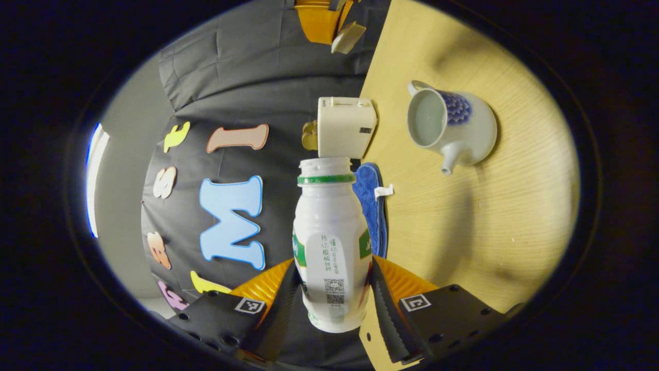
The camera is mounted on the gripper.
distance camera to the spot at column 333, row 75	22.2 inches
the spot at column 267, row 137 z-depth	23.2 inches
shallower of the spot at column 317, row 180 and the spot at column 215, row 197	The spot at column 317, row 180
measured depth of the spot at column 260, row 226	20.3 inches
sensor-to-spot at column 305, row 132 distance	17.5 inches
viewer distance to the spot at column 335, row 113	13.9 inches
